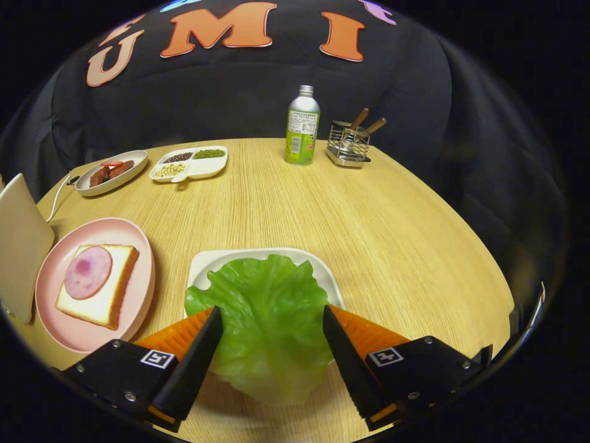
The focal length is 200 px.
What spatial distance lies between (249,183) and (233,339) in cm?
29.3

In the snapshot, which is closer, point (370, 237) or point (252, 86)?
point (370, 237)

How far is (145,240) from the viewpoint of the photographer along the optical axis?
167 millimetres

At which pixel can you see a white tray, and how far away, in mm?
[218,258], 193 mm

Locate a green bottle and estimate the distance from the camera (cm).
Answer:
[302,126], 36.1 cm

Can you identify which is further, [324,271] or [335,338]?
[324,271]

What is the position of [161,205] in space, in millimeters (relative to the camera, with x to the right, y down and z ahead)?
(-209, -32, 269)

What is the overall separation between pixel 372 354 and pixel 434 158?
1035 millimetres

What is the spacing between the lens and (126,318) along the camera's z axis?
0.387 ft

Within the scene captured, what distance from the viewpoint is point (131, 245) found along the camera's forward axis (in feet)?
0.602

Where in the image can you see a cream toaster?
(15,242)

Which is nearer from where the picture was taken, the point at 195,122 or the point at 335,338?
the point at 335,338

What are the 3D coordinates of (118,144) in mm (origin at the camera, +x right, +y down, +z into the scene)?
(-687, -371, 514)

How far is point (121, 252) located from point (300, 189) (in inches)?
11.46

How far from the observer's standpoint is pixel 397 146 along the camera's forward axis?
2.329ft

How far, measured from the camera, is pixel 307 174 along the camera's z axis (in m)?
0.399

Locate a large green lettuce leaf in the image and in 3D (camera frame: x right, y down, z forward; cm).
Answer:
(268, 320), at (-1.9, 8.5, 13.5)

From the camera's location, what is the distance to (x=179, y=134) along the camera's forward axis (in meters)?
0.564

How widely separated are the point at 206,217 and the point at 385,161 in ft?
1.724

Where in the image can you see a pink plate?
(59, 332)

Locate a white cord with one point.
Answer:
(53,209)

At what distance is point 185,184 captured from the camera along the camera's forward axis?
324 millimetres

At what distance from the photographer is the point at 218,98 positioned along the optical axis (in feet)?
1.653
